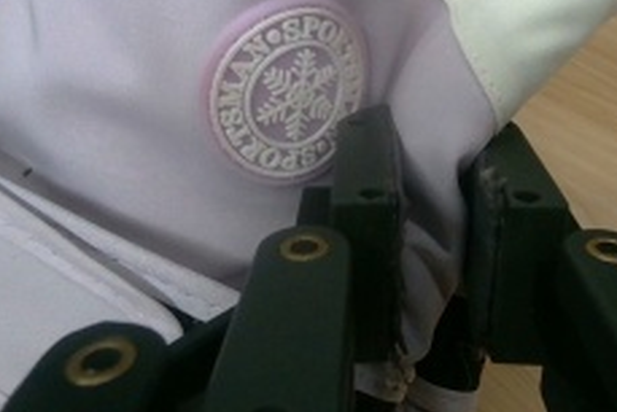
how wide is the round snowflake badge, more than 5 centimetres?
no
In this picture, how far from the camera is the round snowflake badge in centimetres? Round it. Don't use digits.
nine centimetres
